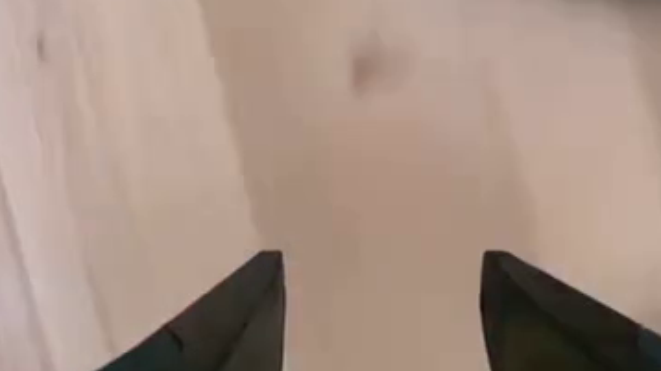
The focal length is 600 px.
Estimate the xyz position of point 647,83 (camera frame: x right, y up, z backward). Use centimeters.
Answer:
(10.6, 3.4, -19.9)

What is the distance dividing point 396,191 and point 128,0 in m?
0.120

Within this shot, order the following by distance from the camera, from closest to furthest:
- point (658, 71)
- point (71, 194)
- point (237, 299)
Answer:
point (237, 299), point (658, 71), point (71, 194)

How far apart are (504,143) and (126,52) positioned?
5.55 inches

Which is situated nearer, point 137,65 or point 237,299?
point 237,299

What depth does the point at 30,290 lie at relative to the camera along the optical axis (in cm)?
23.6

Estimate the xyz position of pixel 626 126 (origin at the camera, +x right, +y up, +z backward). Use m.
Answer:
(0.100, 0.020, -0.201)

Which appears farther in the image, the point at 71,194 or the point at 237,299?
the point at 71,194

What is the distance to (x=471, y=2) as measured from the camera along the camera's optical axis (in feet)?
0.671

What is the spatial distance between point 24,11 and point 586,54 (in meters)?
0.205

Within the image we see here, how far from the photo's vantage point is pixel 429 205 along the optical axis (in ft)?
0.696

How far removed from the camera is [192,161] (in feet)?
0.730

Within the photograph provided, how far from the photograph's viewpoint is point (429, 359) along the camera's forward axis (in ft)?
0.710

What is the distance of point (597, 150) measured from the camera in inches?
7.99

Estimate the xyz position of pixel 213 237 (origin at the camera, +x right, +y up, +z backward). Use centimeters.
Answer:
(-4.3, -1.9, -22.4)

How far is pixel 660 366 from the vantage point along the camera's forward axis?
0.210 ft

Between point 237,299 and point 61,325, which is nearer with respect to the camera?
point 237,299

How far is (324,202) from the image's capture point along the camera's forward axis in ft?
0.712

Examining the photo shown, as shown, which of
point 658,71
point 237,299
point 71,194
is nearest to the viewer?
point 237,299

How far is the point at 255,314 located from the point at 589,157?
0.161 metres

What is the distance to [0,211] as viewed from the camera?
0.771 ft

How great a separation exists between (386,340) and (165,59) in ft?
0.428

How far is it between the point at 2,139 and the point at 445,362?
18.8 centimetres
